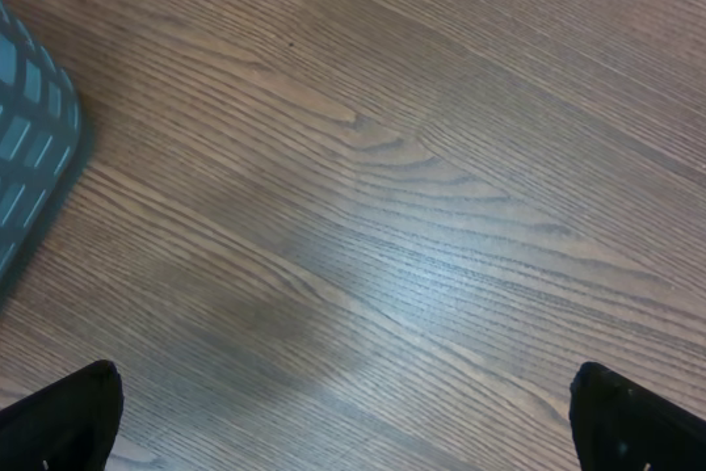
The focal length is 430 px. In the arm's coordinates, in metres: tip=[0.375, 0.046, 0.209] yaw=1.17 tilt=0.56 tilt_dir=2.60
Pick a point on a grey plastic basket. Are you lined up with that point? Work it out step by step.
Grey plastic basket: at (4, 134)
Going straight down, the gripper lands at: (314, 313)
Offset right in the picture ≈ -0.151 m
Offset up in the picture ≈ 0.092 m
Picture right, in the arm's axes = (cos(yaw), sin(yaw)) = (cos(1.17), sin(1.17)) = (0.390, 0.921)
Picture up, in the arm's axes = (-sin(yaw), cos(yaw)) = (-0.921, 0.390)
Move = offset right × picture right + offset up × picture up = -0.151 × (0.390, 0.921) + 0.092 × (-0.921, 0.390) = (-0.144, -0.103) m
Goal = tip + move = (0.375, 0.046) + (-0.144, -0.103) = (0.231, -0.057) m
Distance to move = √((-0.144)² + (-0.103)²) = 0.177 m
Lined up (within 0.02 m)? 0.177 ≥ 0.02, so no
